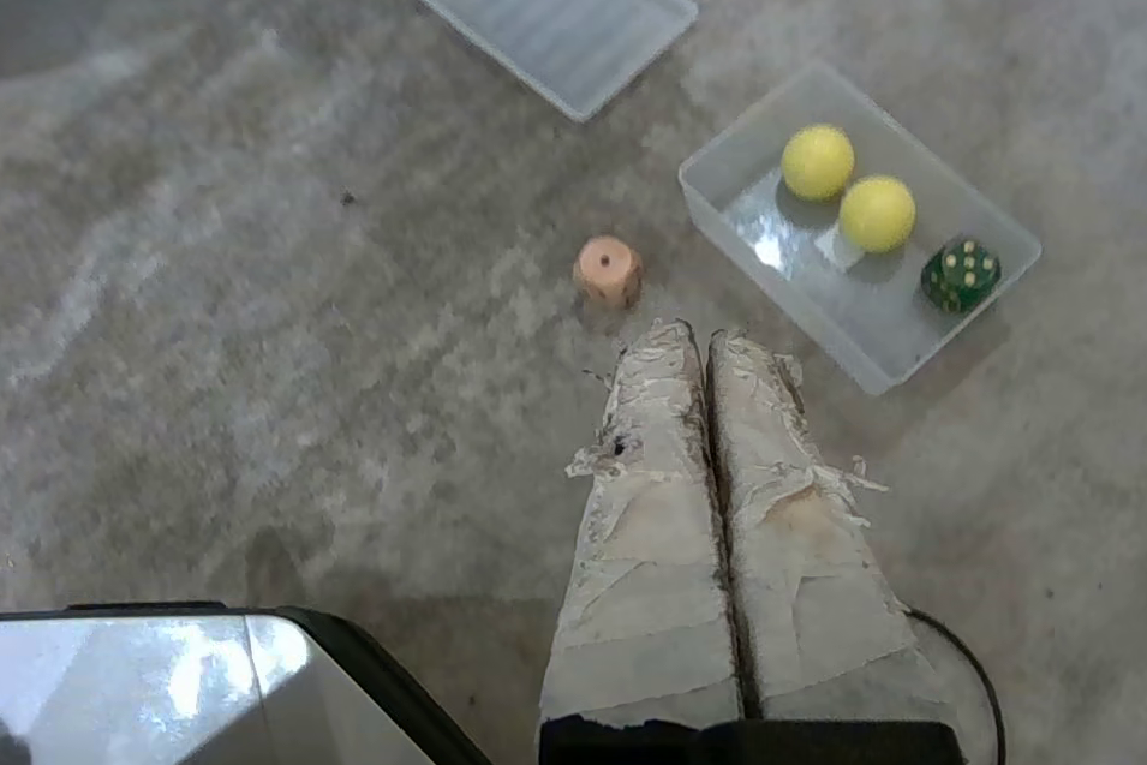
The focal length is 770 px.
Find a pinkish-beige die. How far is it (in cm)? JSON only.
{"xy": [608, 270], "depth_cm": 69.1}
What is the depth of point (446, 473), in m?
0.701
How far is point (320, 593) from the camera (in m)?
0.679
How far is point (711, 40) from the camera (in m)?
0.813
